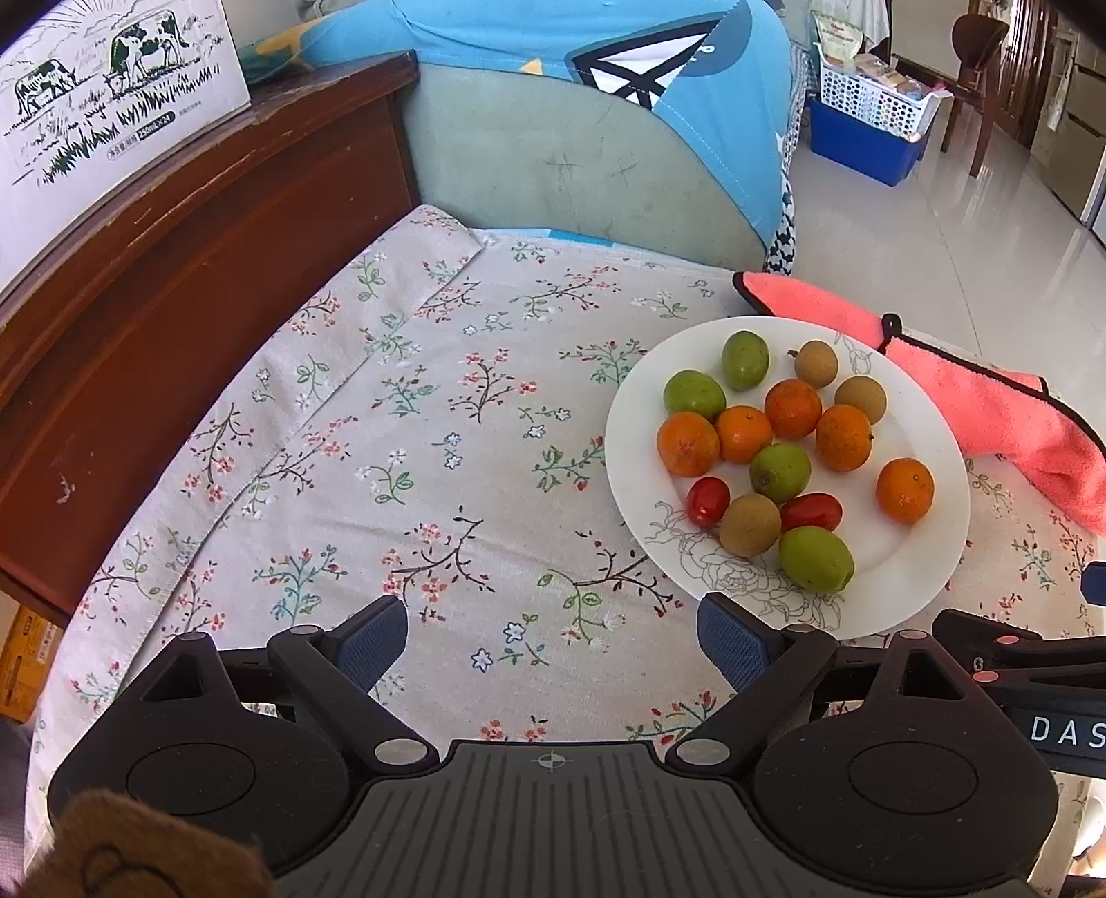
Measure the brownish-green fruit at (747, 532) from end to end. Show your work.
Real span ≈ 2.9 cm
Opposite edges: (735, 555), (767, 497)
Span in pixels = √((767 - 735)² + (555 - 497)²) = 66 px
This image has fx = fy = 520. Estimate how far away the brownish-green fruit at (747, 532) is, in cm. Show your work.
Distance = focal length × real span / span in pixels = 520 × 2.9 / 66 = 22.8 cm
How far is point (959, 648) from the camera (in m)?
0.13
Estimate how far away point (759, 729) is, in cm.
6.4
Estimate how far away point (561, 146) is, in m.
0.35
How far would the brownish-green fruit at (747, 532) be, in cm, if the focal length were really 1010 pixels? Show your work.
Distance = focal length × real span / span in pixels = 1010 × 2.9 / 66 = 44.4 cm
